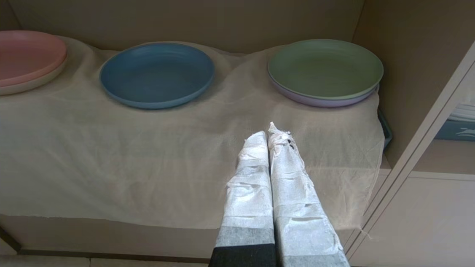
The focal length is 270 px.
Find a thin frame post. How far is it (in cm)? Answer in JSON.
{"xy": [433, 127], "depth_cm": 39.6}
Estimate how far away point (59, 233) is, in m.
0.638
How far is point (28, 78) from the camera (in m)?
0.436
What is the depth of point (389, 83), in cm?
46.7
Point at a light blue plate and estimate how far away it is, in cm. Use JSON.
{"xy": [157, 73], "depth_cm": 50.9}
